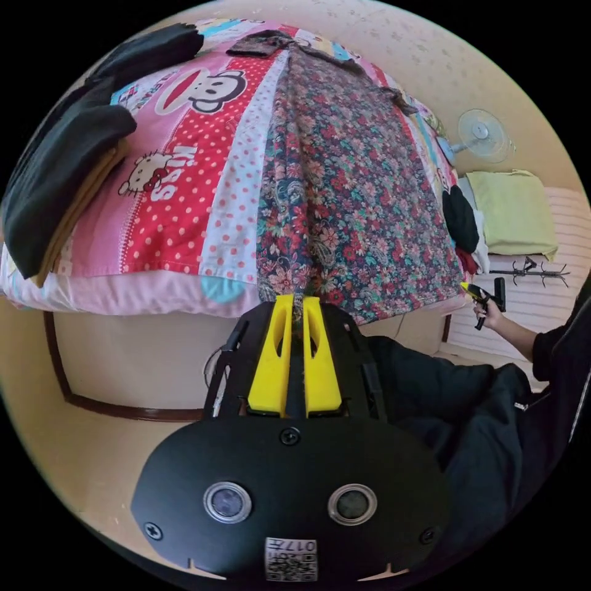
extra depth of point (325, 368) over point (209, 430) (centimetres) ... 3
extra depth of point (168, 265) over point (338, 354) (centimetres) ... 13
camera depth of point (239, 449) (centimetres) ... 4
point (231, 408) distance to camera (centimetres) ... 6
point (327, 360) z distance from camera (centimetres) ... 8
point (168, 265) / point (327, 360) distance (centimetres) ... 25
distance between point (231, 408) and point (239, 449) (centimetres) ... 2
